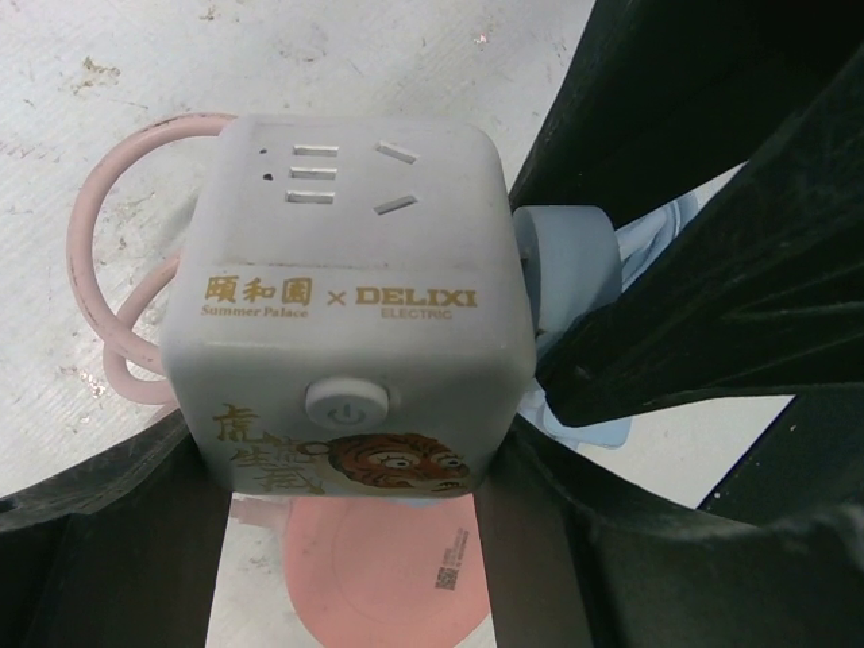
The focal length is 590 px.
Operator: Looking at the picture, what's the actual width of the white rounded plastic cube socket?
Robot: approx. 5.3 cm
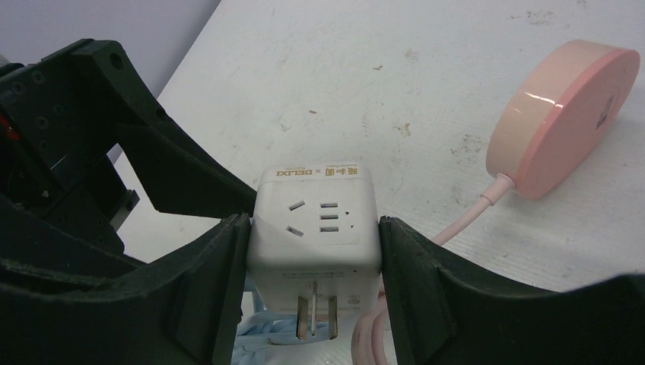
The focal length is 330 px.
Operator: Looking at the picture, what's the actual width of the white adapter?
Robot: approx. 5.3 cm
